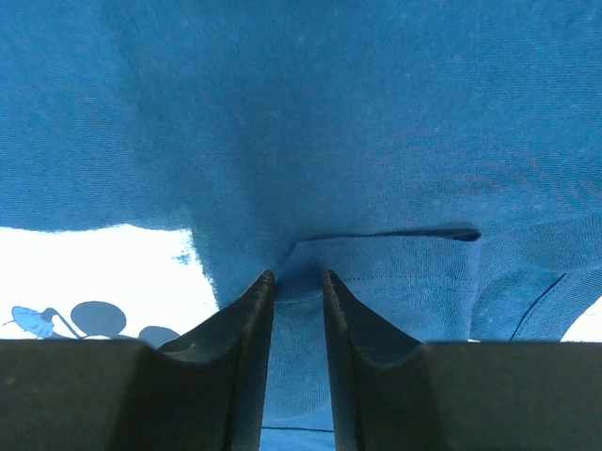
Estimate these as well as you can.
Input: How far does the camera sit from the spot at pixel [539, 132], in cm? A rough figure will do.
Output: about 12 cm
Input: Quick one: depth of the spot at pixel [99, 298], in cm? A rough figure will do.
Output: about 18 cm
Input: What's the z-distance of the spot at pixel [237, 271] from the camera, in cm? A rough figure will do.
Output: about 16 cm
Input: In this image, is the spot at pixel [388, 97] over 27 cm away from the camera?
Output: no
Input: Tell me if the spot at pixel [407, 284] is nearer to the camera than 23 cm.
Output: yes
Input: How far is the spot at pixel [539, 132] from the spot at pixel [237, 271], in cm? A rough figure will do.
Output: about 13 cm
